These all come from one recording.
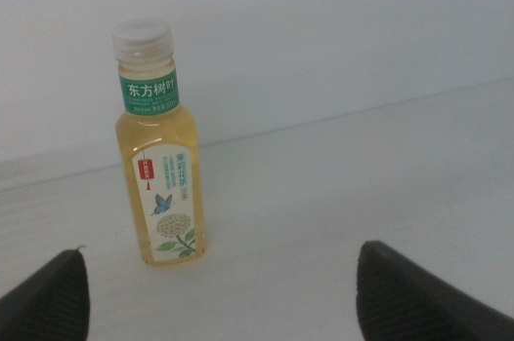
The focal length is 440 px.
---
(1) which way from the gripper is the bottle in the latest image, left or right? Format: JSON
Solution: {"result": "left"}
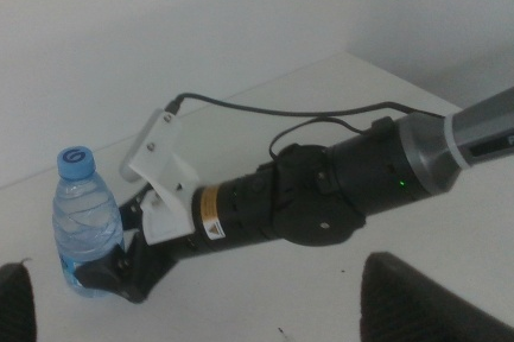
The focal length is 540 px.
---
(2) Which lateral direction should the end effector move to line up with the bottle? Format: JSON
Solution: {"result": "left"}
